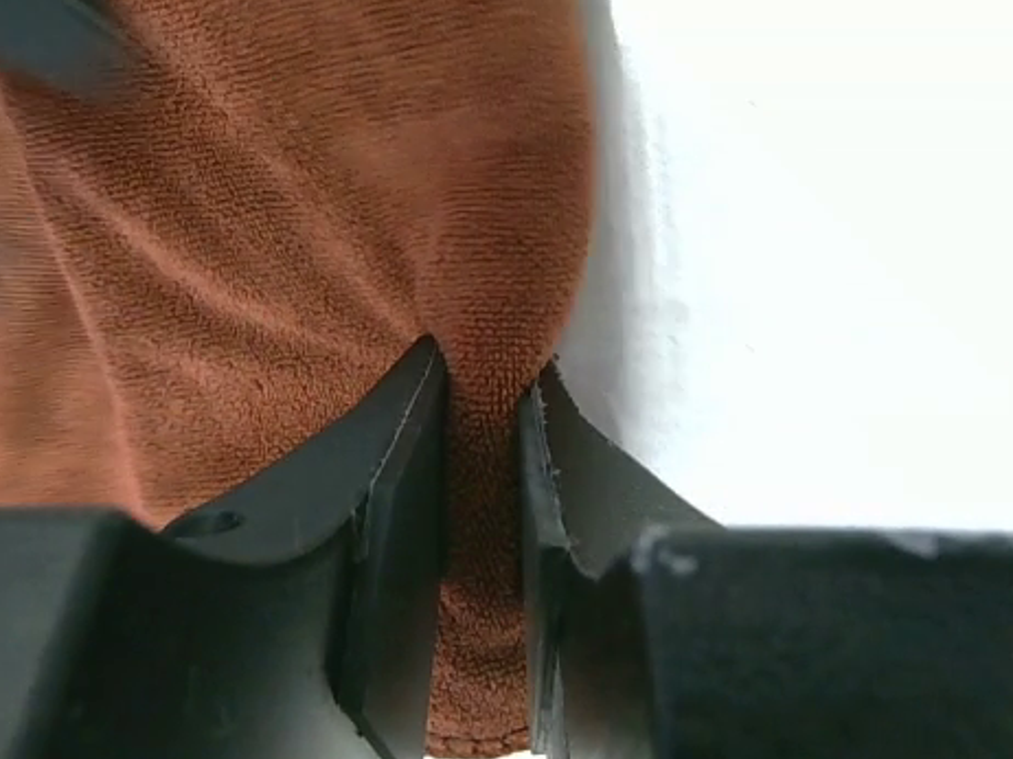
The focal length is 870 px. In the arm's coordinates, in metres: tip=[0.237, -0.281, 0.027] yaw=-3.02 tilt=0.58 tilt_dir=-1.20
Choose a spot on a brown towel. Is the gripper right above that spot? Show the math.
Brown towel: at (334, 167)
Going straight down, the gripper lands at: (484, 365)
Gap right in the picture ≈ -0.026 m
Gap up in the picture ≈ 0.033 m
Picture right, in the arm's axes = (cos(yaw), sin(yaw)) = (cos(-3.02), sin(-3.02)) = (-0.993, -0.121)
Picture up, in the arm's axes = (-sin(yaw), cos(yaw)) = (0.121, -0.993)
Move = gap right × picture right + gap up × picture up = -0.026 × (-0.993, -0.121) + 0.033 × (0.121, -0.993) = (0.030, -0.030) m
New position = tip + move = (0.237, -0.281) + (0.030, -0.030) = (0.267, -0.311) m
Distance to move = √(0.030² + (-0.030)²) = 0.042 m
Lined up (within 0.02 m)? 0.042 ≥ 0.02, so no
